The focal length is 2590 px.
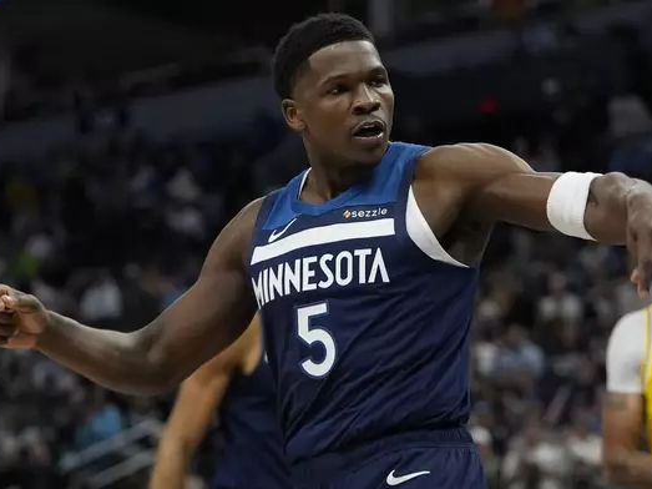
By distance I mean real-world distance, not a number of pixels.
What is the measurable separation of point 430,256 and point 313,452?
0.55 meters

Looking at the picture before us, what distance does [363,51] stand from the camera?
20.6ft

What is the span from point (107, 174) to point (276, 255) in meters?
27.7

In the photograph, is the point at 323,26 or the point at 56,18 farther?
the point at 56,18

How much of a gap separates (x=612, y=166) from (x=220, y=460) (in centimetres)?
1516

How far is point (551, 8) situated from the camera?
28358 mm

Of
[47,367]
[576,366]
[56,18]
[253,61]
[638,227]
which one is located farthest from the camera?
[56,18]

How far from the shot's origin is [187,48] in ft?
136

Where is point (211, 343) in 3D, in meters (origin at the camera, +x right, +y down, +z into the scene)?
(-0.31, 0.27, 7.01)

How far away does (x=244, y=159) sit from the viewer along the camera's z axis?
103 ft

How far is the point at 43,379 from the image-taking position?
2627 cm

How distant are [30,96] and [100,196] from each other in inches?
283

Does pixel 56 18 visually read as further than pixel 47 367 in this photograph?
Yes

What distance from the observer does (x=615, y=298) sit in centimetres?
1949

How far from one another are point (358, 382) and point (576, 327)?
45.1ft

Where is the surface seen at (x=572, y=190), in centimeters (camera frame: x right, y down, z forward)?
(52, -11, 546)

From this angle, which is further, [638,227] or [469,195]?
[469,195]

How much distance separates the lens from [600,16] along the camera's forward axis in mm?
27652

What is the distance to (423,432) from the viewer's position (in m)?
5.98

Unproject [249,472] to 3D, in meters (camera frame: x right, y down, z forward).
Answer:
(-0.25, 0.76, 8.65)

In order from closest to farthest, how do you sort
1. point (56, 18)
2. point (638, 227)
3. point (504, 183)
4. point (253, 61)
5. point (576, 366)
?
point (638, 227)
point (504, 183)
point (576, 366)
point (253, 61)
point (56, 18)

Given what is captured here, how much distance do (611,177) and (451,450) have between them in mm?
927

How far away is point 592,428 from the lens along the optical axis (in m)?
16.8
